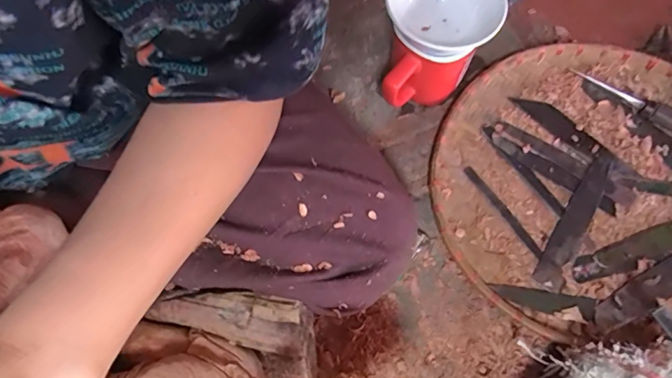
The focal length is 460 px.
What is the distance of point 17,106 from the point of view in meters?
0.23

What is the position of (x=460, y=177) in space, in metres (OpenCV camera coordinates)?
(0.121, -0.012, 0.444)

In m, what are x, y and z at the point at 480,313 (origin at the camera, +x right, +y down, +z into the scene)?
(0.127, 0.109, 0.404)

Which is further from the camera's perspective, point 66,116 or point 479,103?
point 479,103

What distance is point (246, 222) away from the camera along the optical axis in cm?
30.9

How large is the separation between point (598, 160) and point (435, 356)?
245 mm

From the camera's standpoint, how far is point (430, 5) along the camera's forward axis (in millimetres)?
407

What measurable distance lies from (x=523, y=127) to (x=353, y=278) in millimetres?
264

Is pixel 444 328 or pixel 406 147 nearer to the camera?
pixel 444 328

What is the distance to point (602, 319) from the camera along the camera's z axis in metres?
0.39

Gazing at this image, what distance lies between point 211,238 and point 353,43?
0.973 feet

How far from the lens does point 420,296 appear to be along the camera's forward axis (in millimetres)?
413

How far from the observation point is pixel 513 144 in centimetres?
45.6

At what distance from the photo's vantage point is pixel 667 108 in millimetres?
440

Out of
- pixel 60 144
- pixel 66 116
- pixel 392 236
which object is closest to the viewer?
pixel 66 116

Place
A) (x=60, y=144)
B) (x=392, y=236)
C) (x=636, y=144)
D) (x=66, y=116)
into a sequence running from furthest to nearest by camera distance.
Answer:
(x=636, y=144), (x=392, y=236), (x=60, y=144), (x=66, y=116)

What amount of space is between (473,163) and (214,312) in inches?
11.02

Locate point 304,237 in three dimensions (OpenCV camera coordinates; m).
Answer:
(-0.020, 0.032, 0.305)

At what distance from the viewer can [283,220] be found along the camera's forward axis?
30.6cm

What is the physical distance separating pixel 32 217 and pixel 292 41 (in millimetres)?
198

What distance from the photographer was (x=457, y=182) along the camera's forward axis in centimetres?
44.3

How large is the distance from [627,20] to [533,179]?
285mm

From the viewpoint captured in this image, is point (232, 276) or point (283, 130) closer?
point (232, 276)
